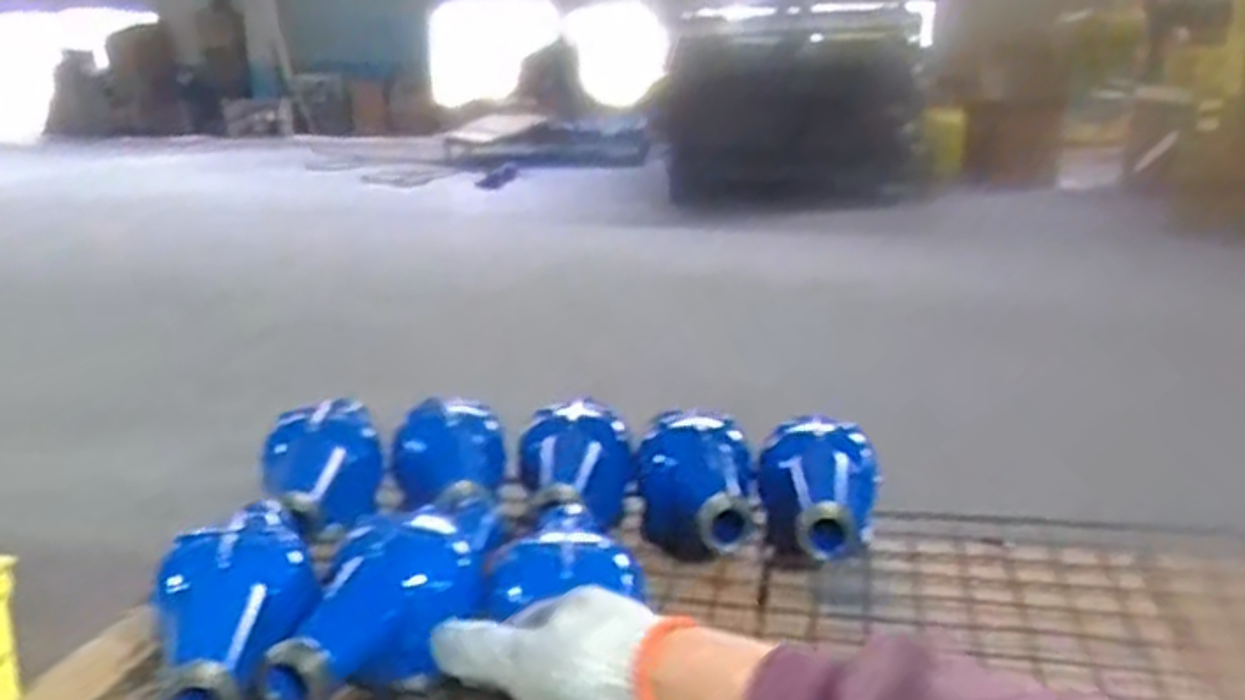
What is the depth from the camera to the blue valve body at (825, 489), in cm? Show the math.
Opposite edges: (818, 415), (818, 562)
Actual span across the line of sight ≈ 11.0 cm
Span in pixels = 562 − 415 = 147 px
Focal length ≈ 1130 px
Distance from the camera = focal length × actual span / span in pixels = 1130 × 11.0 / 147 = 84.6 cm
